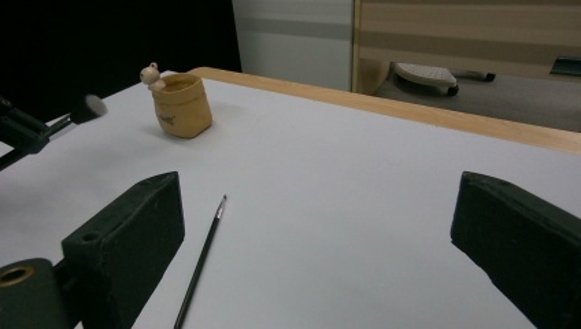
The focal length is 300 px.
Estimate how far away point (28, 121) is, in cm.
29.6
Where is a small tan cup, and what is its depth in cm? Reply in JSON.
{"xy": [182, 107], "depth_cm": 42.1}
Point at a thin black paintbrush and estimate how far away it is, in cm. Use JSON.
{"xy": [222, 203], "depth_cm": 32.7}
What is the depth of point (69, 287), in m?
0.054
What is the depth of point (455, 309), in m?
0.219
